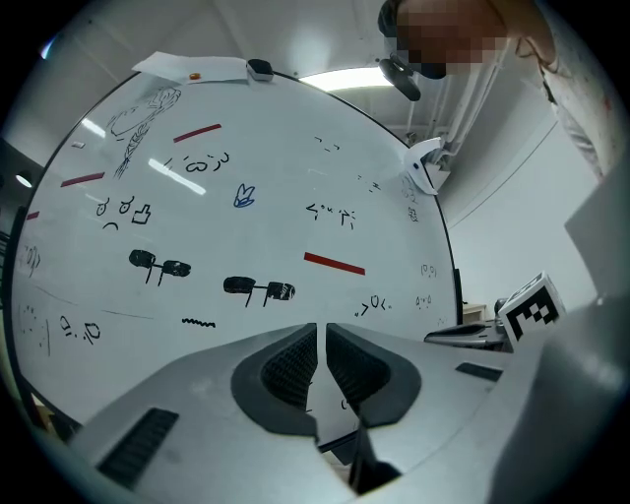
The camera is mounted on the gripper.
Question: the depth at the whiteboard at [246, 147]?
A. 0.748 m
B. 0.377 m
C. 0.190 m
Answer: C

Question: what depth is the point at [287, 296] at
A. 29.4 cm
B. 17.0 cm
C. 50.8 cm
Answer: B

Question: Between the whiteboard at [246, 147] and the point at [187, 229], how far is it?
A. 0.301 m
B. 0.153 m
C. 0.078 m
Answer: B

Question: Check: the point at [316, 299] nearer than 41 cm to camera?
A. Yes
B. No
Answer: A

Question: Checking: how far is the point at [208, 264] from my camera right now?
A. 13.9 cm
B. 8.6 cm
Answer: A

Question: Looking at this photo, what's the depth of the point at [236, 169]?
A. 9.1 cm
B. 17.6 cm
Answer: B

